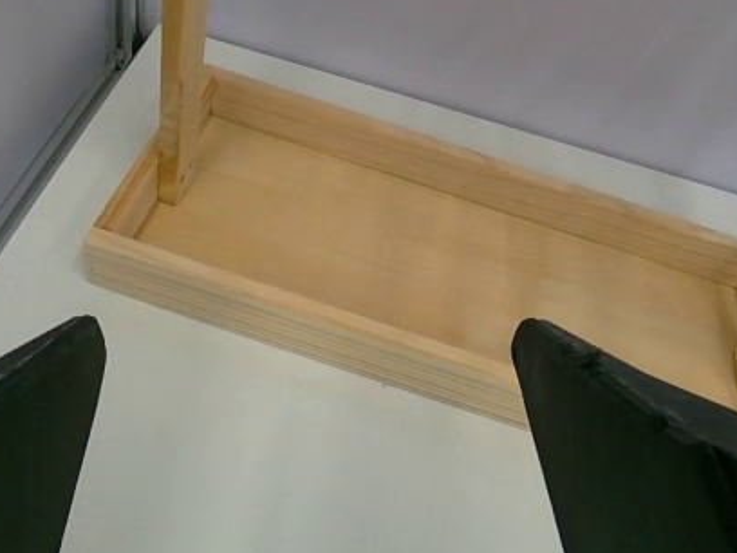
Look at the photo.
### Is the point at (510, 488) more distant from the camera than 30 inches? Return JSON.
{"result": false}

### What is the depth value of the point at (132, 436), in inches? Return JSON.
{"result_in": 18.4}

### Estimate depth: the point at (734, 172). I need it in inches. Return JSON.
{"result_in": 30.7}

### From the camera, how far is the point at (295, 140), in inches? Return JSON.
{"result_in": 26.2}

### What's the 3D distance the point at (510, 488) to the point at (490, 105), in inches? Return JSON.
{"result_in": 16.4}

### Is it more than 70 inches from the camera to the point at (490, 105)? Return JSON.
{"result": false}

### Estimate how far from the lens the point at (224, 49) is. I need it in inches. Return JSON.
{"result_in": 29.1}

### Tell me how far into the scene the point at (550, 163) sits, measured from the camera. I need it in inches. Return JSON.
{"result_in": 29.6}

